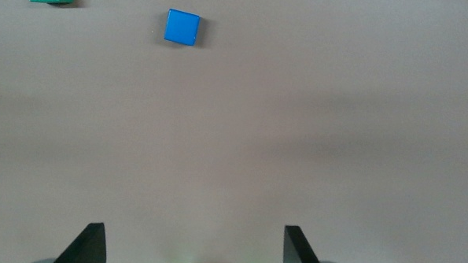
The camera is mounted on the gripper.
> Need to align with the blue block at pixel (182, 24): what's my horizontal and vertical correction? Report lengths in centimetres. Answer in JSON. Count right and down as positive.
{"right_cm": -4.5, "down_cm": -17.6}
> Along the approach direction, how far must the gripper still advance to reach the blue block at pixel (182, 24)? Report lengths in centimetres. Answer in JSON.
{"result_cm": 35.2}
